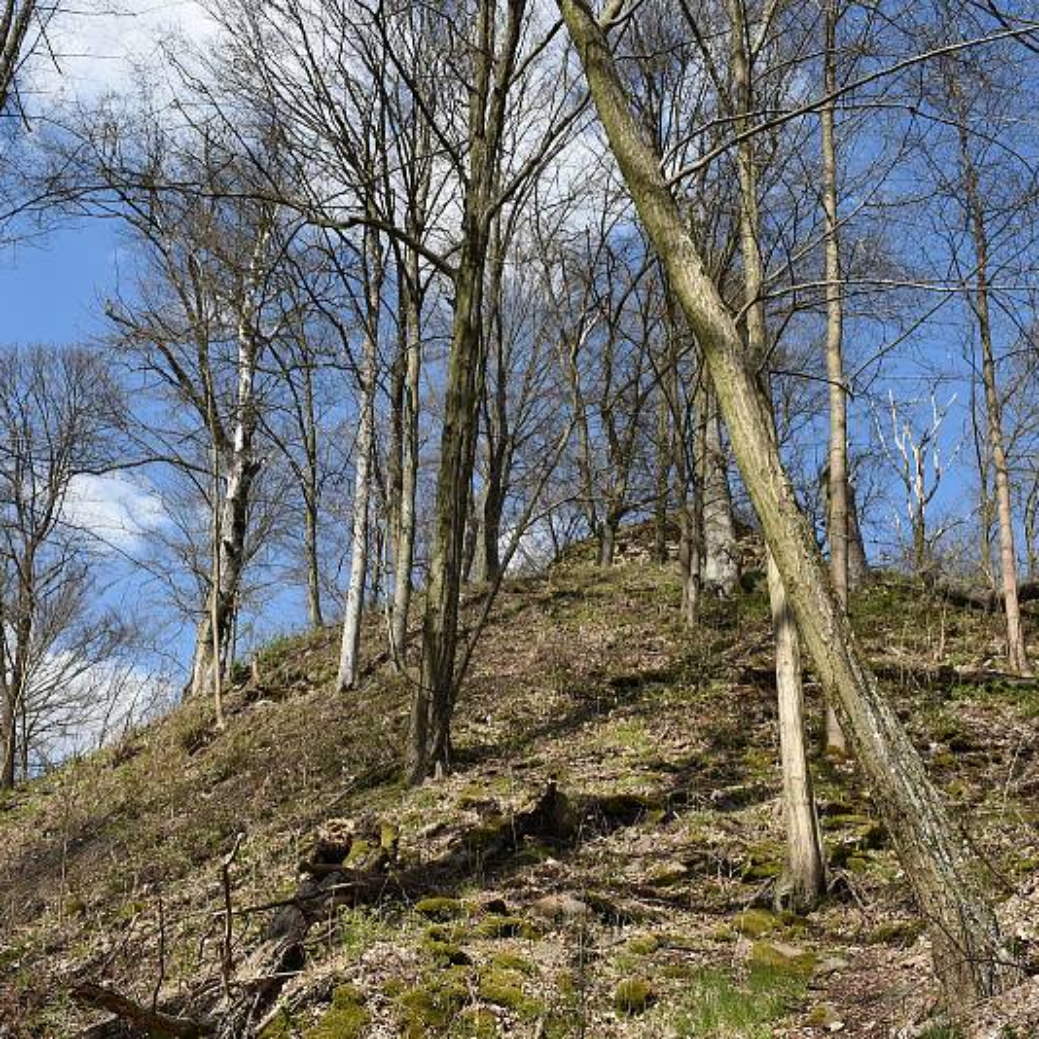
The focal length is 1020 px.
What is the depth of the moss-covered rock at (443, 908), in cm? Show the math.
Edges: (415, 909), (465, 909)
True span ≈ 30.3 cm
Span in pixels = 465 - 415 = 50 px
Depth = focal length × true span / span in pixels = 1020 × 30.3 / 50 = 618.1 cm
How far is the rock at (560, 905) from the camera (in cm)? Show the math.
Edges: (530, 910), (591, 910)
True span ≈ 36.7 cm
Span in pixels = 591 - 530 = 61 px
Depth = focal length × true span / span in pixels = 1020 × 36.7 / 61 = 613.7 cm
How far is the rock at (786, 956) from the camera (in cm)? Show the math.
Edges: (750, 953), (816, 962)
True span ≈ 33.7 cm
Span in pixels = √((816 - 750)² + (962 - 953)²) = 67 px
Depth = focal length × true span / span in pixels = 1020 × 33.7 / 67 = 513.0 cm
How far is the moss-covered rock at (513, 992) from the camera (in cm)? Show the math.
Edges: (474, 981), (545, 1009)
True span ≈ 37.7 cm
Span in pixels = √((545 - 474)² + (1009 - 981)²) = 76 px
Depth = focal length × true span / span in pixels = 1020 × 37.7 / 76 = 506.0 cm
